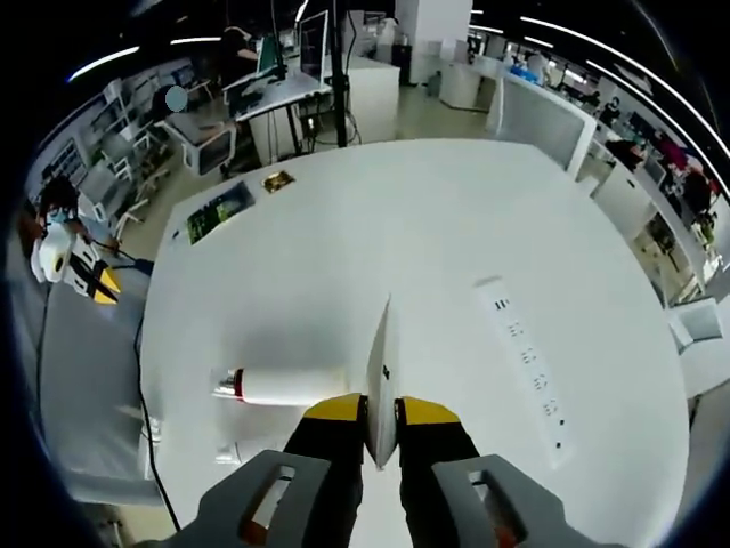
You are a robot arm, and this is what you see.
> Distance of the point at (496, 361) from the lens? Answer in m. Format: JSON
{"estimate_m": 0.272}
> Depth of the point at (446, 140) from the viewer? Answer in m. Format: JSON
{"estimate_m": 0.560}
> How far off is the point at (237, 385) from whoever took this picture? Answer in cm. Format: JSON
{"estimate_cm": 21.5}
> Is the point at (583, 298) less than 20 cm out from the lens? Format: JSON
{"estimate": false}
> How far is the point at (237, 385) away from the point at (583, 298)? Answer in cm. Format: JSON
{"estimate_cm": 54.2}
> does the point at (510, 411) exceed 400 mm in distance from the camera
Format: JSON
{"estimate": false}
